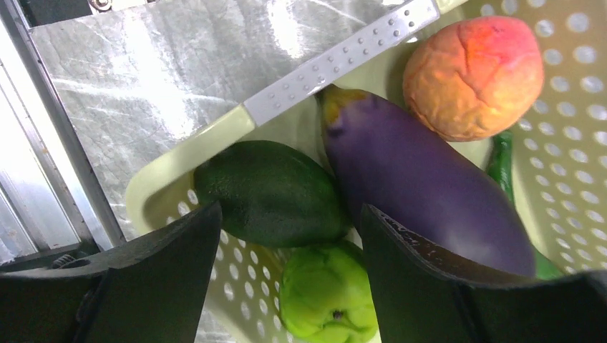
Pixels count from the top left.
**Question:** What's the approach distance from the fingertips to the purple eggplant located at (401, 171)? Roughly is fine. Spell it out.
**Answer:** Fifteen millimetres.

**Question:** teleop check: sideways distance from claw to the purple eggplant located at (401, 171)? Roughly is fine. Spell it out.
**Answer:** Right fifty-four millimetres.

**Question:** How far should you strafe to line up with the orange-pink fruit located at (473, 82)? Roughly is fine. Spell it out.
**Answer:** Right eighty-seven millimetres.

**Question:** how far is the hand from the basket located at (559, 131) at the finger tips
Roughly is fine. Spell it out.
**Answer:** One hundred sixty-one millimetres.

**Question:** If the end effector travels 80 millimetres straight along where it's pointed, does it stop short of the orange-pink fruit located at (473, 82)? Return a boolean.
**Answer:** False

